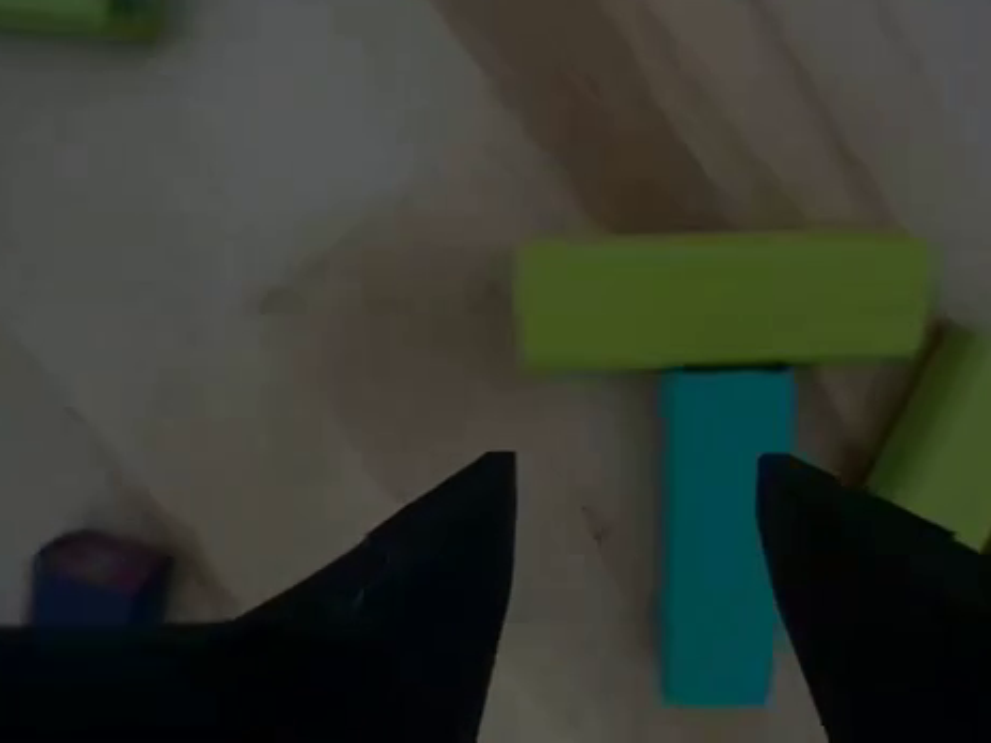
Q1. If you covered the half of the photo that does show the yellow-green block @ (722,300), which half would stay visible, right or left?
A1. left

Q2. To centre the yellow-green block @ (722,300) in the photo, should the camera be panned left or right?
A2. right

